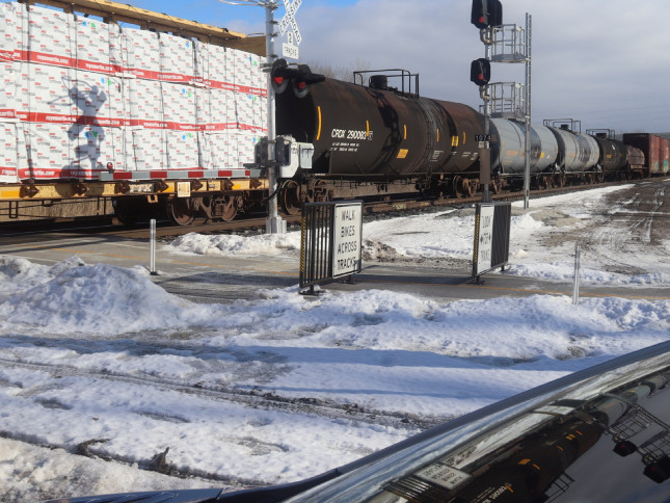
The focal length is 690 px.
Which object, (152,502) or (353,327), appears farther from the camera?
(353,327)

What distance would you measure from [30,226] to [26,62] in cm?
656

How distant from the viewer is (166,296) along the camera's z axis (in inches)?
344

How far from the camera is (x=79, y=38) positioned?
1452 centimetres

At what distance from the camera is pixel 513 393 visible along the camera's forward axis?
5.34m

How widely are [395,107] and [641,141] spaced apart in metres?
47.6

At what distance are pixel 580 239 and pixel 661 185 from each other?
39608 mm

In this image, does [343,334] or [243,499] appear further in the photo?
[343,334]

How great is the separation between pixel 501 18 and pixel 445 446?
1648 centimetres

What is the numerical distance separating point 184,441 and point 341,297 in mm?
4735

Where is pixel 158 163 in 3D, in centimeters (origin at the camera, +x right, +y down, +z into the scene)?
(-415, -208, 1640)

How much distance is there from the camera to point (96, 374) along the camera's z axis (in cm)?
611

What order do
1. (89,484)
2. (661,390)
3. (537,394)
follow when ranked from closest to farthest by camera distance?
(661,390), (537,394), (89,484)

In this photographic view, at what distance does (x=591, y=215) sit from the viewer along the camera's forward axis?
23.7m

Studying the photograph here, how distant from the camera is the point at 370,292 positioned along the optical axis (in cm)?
915

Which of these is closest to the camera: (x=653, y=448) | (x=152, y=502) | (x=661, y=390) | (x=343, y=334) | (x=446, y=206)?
(x=653, y=448)

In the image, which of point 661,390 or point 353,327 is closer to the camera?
point 661,390

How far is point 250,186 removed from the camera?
19039 millimetres

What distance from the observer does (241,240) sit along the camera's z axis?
14366 mm

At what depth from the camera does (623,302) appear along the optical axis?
8331 mm

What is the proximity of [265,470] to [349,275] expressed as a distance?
665 cm

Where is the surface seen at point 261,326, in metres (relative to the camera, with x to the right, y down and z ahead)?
(-0.82, 0.84, 7.85)

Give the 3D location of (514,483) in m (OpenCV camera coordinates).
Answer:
(0.36, 0.46, 1.39)
